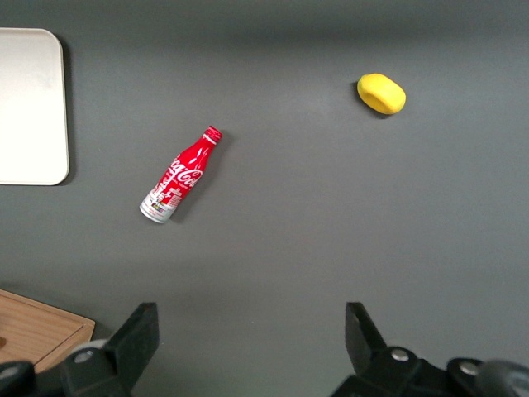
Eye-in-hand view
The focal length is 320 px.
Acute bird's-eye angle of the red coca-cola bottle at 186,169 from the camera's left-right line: 49°
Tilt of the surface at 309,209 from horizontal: 0°
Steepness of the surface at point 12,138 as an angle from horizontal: 2°
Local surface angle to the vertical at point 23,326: 29°
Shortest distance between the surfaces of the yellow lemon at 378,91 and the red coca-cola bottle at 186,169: 242 mm
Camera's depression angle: 82°
